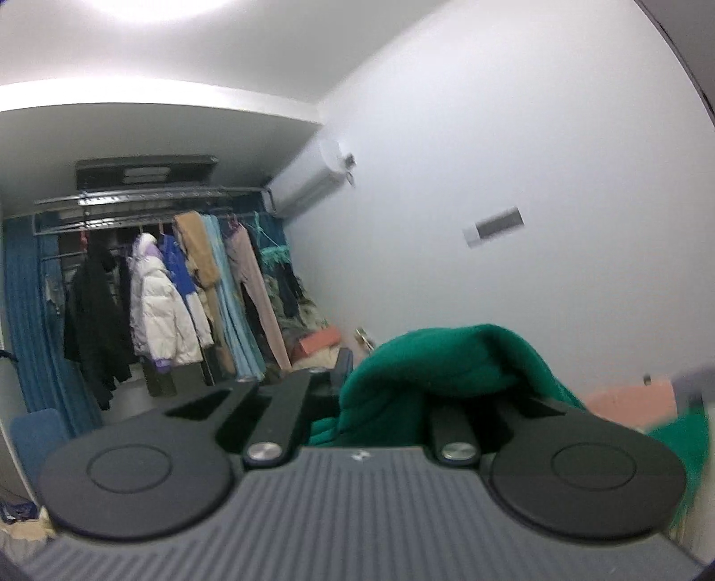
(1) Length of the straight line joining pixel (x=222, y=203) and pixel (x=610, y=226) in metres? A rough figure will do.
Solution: 2.4 m
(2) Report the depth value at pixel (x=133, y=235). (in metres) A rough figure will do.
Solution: 1.7 m
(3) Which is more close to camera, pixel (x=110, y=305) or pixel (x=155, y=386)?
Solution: pixel (x=110, y=305)
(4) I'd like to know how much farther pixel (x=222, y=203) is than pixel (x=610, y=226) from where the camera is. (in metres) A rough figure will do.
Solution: 0.9 m
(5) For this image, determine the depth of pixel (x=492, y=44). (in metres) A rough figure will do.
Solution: 1.4 m
